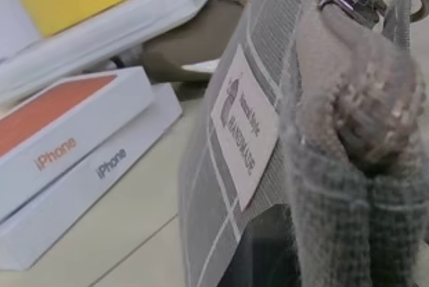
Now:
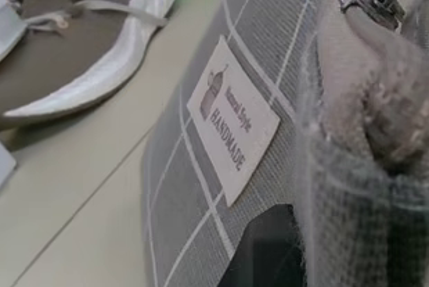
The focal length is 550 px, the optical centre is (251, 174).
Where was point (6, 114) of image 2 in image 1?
[183, 67]
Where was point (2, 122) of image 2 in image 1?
[177, 74]
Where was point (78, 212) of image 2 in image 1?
hidden
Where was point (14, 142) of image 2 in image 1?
[183, 93]
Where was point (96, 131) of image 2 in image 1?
hidden
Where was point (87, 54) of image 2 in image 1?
hidden
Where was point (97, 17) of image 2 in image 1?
out of view
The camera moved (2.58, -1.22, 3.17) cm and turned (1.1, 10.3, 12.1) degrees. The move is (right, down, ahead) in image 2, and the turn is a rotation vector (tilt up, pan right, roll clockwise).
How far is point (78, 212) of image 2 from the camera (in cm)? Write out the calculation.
Match in image 1: hidden, so can't triangulate
Estimated depth ≈ 28.1 cm
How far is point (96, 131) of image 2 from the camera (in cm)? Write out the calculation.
Match in image 1: hidden, so can't triangulate
Estimated depth ≈ 36.7 cm
